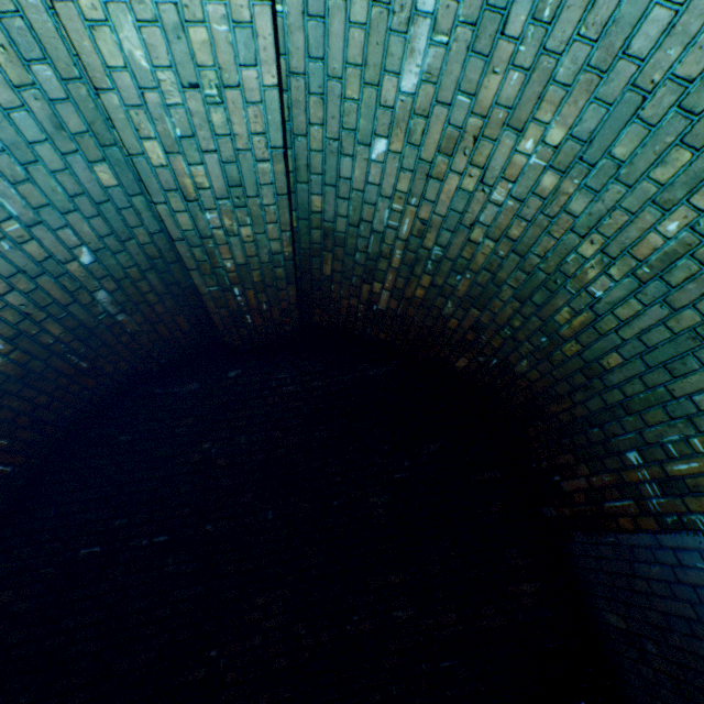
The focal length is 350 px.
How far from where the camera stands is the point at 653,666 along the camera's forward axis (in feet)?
7.55

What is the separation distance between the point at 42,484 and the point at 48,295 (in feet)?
5.72

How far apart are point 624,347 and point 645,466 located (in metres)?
0.75

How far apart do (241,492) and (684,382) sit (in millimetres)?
3346

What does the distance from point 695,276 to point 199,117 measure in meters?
2.45

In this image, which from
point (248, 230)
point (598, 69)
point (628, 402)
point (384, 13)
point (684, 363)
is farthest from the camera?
point (248, 230)

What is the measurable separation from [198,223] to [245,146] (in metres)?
0.64

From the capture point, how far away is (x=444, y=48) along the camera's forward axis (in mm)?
1566

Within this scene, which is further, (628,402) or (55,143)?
(628,402)

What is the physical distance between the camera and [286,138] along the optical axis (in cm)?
204

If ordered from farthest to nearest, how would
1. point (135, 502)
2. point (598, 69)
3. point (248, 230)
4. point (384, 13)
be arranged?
point (135, 502) > point (248, 230) > point (384, 13) > point (598, 69)

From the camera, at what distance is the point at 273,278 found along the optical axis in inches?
117

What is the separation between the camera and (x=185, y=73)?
1.58 m

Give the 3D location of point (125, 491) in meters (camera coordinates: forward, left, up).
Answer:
(3.14, 2.02, -1.24)

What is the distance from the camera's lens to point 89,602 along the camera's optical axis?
9.01 ft

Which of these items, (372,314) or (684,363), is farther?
(372,314)

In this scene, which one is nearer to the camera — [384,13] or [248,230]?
[384,13]

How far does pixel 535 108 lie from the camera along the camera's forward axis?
160cm

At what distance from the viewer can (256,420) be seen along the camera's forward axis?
11.9ft

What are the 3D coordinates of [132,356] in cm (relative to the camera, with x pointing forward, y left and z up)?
(329, 205, -5)

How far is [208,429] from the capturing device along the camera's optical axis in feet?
11.6

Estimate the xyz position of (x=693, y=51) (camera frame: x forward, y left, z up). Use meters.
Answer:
(1.22, -1.18, 1.04)

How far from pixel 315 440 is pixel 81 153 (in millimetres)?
2815
